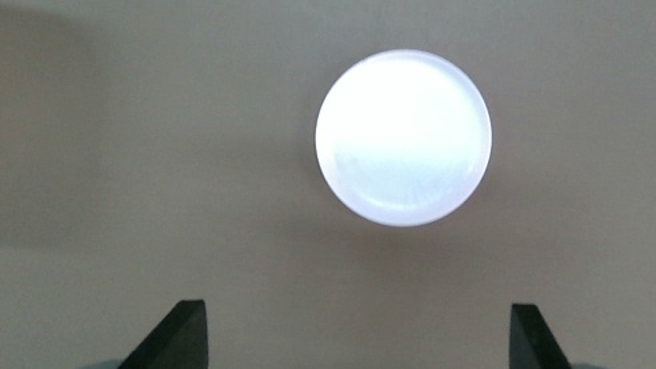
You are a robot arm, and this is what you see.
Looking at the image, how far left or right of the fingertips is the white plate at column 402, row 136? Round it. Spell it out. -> right: two centimetres
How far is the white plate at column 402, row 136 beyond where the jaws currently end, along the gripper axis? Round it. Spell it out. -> thirty-nine centimetres
